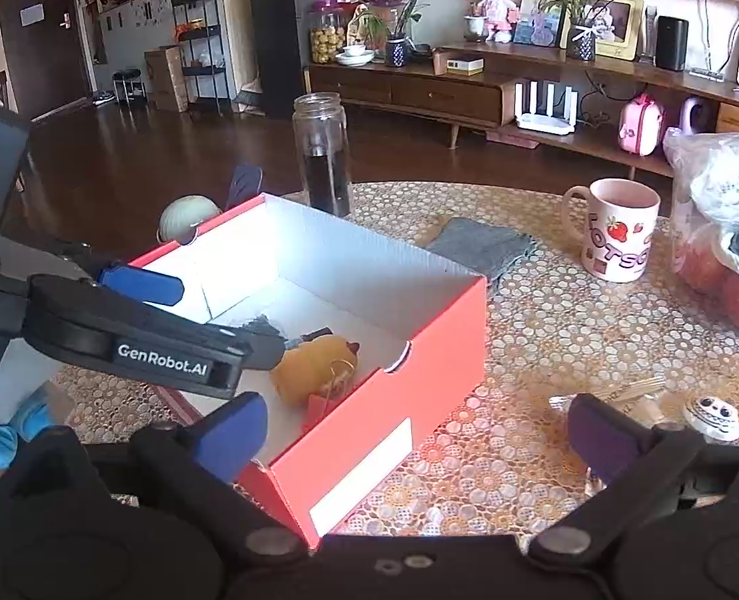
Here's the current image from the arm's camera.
Question: From where this photo was taken, how far away is pixel column 161, row 346?
Answer: 16.2 cm

Question: Does pixel column 186, row 347 sit beyond the 13 cm mark from the camera? True or false?
Answer: true

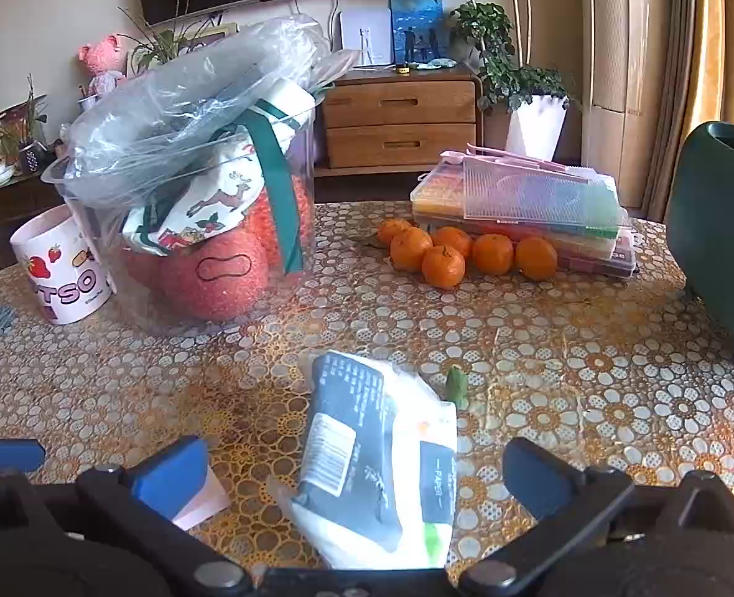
Question: From where this photo was taken, how far away is pixel column 602, row 73?
Answer: 125.0 cm

Question: Does pixel column 306, row 89 sit beyond the 40 cm mark from the camera? True or false?
Answer: false

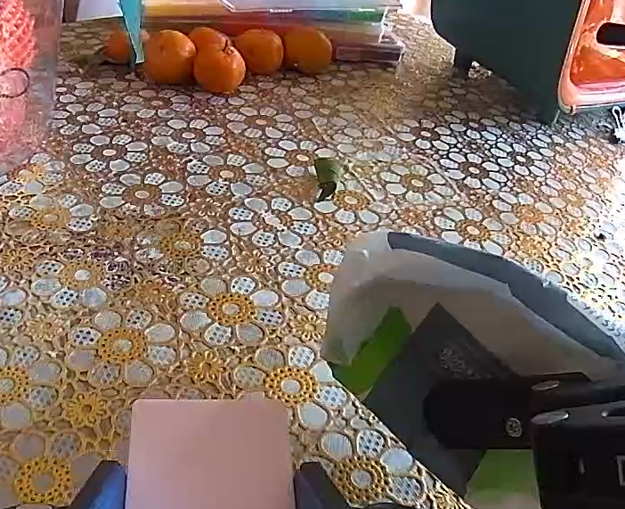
Question: From where this photo was taken, how far away is pixel column 119, row 51?
Answer: 43.3 cm

Question: Does pixel column 601, row 219 sit beyond the 20 cm mark from the camera? True or false?
Answer: true

